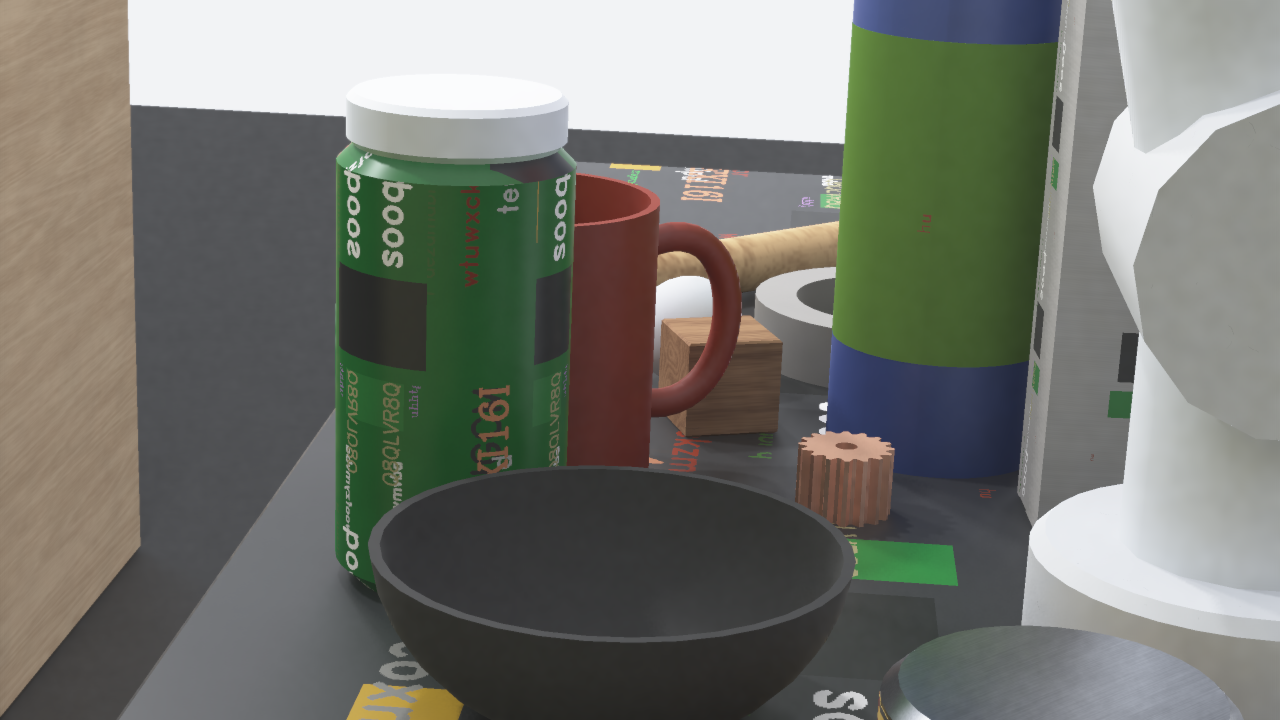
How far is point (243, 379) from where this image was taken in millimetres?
3334

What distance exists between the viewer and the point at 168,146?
194.58 inches

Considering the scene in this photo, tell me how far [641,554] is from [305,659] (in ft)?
0.321

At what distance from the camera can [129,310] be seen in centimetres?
257.4

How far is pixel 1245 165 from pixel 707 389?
26.3 cm

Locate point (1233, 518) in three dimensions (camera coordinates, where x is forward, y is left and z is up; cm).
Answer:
(60.0, -15.6, -4.2)

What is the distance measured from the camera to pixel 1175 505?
60.9cm

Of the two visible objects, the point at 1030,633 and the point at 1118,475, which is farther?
the point at 1118,475

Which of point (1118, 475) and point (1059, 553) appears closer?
point (1059, 553)

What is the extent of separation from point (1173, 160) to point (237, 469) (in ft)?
8.144

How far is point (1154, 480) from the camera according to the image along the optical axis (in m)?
0.614

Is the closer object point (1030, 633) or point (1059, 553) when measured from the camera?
point (1030, 633)

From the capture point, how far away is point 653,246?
2.400 feet

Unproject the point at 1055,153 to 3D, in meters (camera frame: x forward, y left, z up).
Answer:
(0.728, -0.132, 0.066)

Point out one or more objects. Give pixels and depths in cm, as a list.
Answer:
- bowl [609, 584]: 64.2 cm
- block [739, 384]: 81.9 cm

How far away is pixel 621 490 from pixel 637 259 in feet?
0.333

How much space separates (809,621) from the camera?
0.554 m

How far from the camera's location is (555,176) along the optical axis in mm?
637
